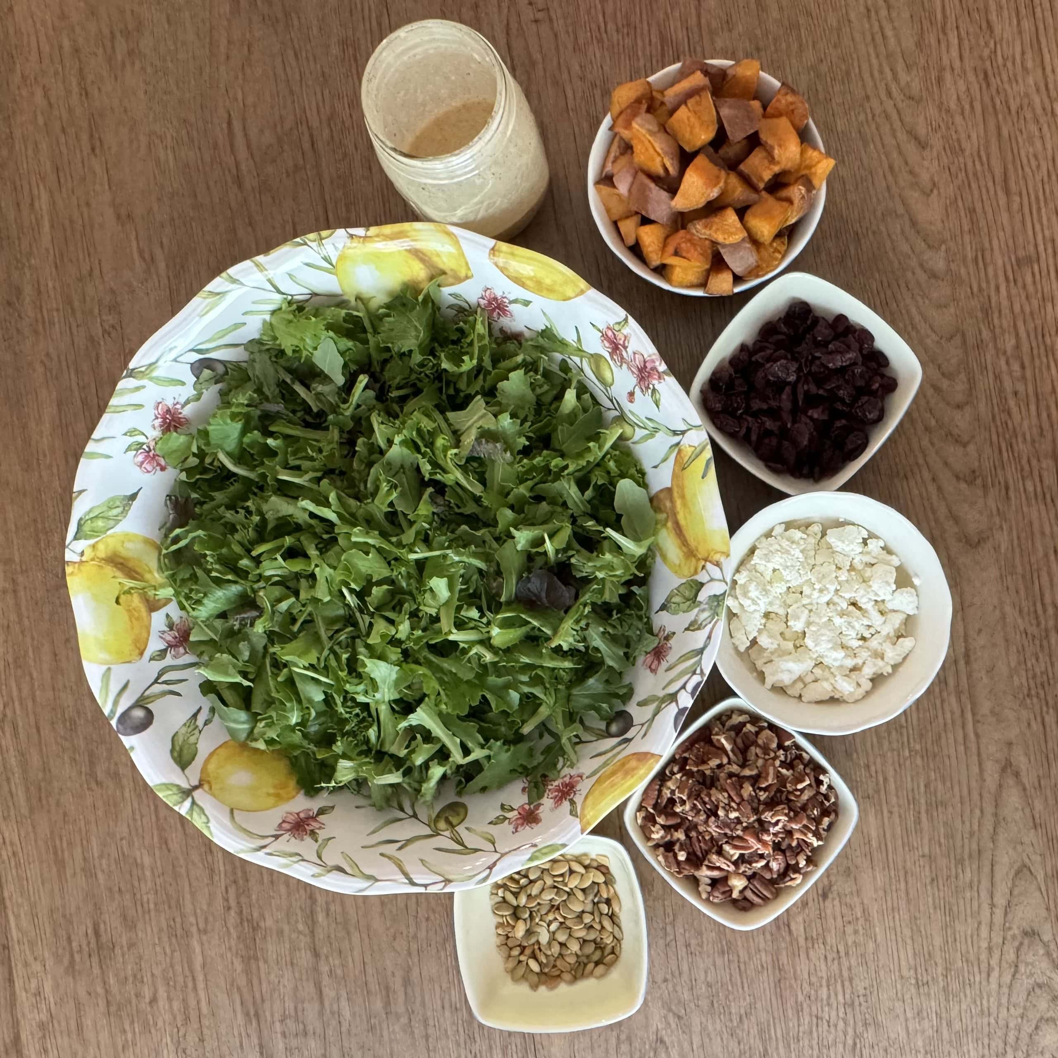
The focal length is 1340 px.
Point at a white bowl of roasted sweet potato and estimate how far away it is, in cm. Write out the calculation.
Position in the image: (707, 176)
Endpoints: (592, 216), (819, 138)
Span in the image = √((819 − 592)² + (216 − 138)²) = 240 px
Actual span ≈ 12.5 cm
Depth = focal length × actual span / span in the image = 1340 × 12.5 / 240 = 69.8 cm
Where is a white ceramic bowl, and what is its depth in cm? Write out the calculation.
Position in the image: (165, 646)
Endpoints: (345, 890), (387, 229)
Span in the image = √((387 − 345)² + (890 − 229)²) = 662 px
Actual span ≈ 32.9 cm
Depth = focal length × actual span / span in the image = 1340 × 32.9 / 662 = 66.6 cm
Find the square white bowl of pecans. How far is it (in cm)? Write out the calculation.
Position in the image: (743, 816)
Endpoints: (639, 849), (844, 784)
Span in the image = √((844 − 639)² + (849 − 784)²) = 215 px
Actual span ≈ 12.0 cm
Depth = focal length × actual span / span in the image = 1340 × 12.0 / 215 = 74.8 cm
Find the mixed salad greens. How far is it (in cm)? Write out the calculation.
Position in the image: (413, 551)
Endpoints: (277, 310), (539, 792)
Span in the image = √((539 − 277)² + (792 − 310)²) = 549 px
Actual span ≈ 27.0 cm
Depth = focal length × actual span / span in the image = 1340 × 27.0 / 549 = 65.9 cm
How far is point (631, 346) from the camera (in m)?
0.65
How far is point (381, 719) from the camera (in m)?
0.66
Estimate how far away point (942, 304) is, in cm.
76.1
